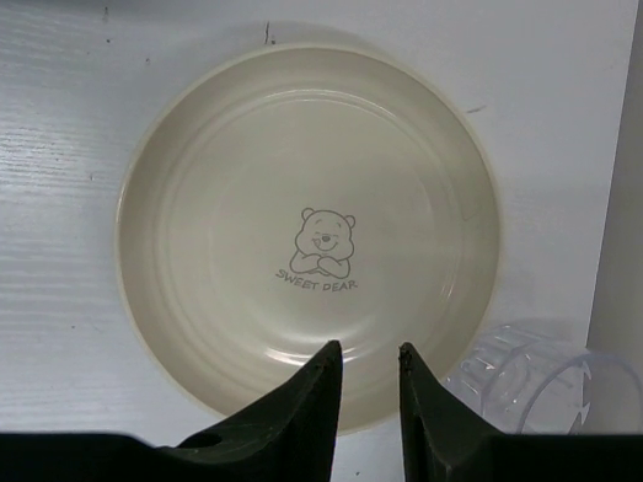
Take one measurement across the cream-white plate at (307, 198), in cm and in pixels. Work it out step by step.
True span ≈ 20.6 cm
Edge pixels: (120, 206), (497, 261)
Span in pixels = √((497 - 120)² + (261 - 206)²) = 381 px
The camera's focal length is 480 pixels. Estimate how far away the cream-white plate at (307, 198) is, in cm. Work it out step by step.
Distance from the camera = focal length × true span / span in pixels = 480 × 20.6 / 381 = 26.0 cm
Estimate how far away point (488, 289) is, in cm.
28.8
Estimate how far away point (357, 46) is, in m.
0.250
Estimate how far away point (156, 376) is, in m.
0.248
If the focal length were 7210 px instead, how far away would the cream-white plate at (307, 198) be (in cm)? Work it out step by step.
Distance from the camera = focal length × true span / span in pixels = 7210 × 20.6 / 381 = 389.8 cm
